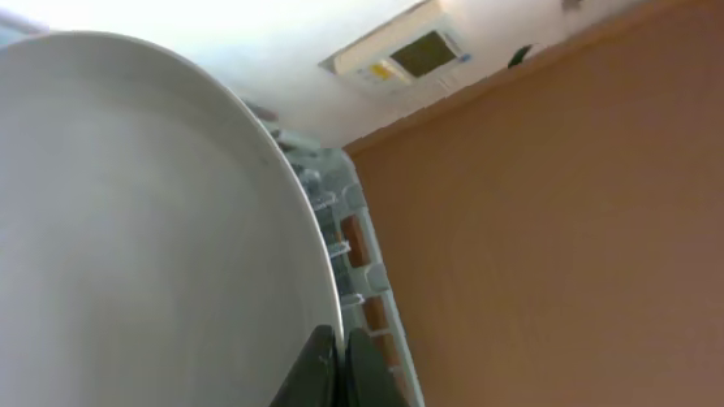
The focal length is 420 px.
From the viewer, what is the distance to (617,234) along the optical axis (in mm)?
522

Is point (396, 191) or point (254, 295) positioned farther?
point (396, 191)

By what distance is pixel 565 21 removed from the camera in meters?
0.510

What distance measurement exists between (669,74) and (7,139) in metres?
0.635

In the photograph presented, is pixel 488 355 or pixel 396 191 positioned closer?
pixel 488 355

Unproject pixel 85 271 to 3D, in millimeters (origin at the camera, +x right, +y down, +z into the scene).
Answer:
(-95, 23, 140)

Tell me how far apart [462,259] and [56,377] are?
51.0cm

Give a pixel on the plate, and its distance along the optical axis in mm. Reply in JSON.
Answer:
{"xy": [95, 247], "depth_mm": 140}

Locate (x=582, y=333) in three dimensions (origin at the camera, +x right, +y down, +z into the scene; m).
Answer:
(0.262, 0.155, 0.521)

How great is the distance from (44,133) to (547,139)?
56.0cm

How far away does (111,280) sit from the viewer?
0.459 feet

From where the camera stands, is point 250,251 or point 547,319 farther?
point 547,319

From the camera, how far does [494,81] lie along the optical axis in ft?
1.945

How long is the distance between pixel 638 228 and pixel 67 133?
0.571 meters

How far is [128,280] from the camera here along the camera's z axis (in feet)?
0.460

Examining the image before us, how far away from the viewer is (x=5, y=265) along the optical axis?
0.445ft

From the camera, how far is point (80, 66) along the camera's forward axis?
0.411 ft

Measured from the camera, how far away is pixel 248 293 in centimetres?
13.2
